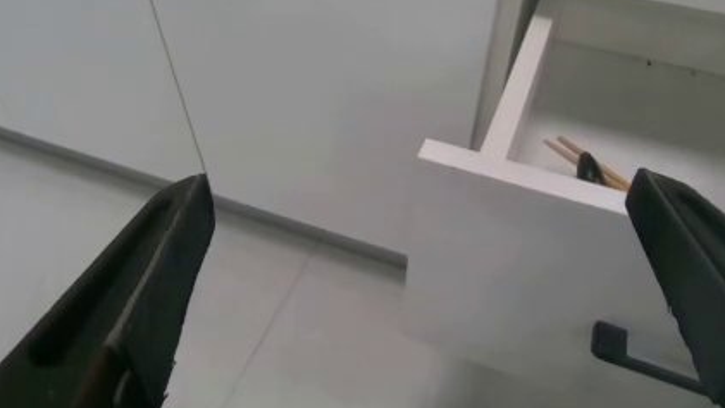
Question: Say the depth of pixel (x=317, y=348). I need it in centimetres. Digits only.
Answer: 83.3

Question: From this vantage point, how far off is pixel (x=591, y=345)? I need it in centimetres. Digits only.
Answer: 37.0

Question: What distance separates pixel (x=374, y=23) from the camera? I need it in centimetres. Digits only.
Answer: 56.8

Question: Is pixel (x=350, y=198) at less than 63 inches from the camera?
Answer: yes

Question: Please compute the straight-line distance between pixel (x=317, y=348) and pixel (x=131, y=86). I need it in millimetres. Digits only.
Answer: 455

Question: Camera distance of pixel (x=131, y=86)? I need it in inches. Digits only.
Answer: 30.9

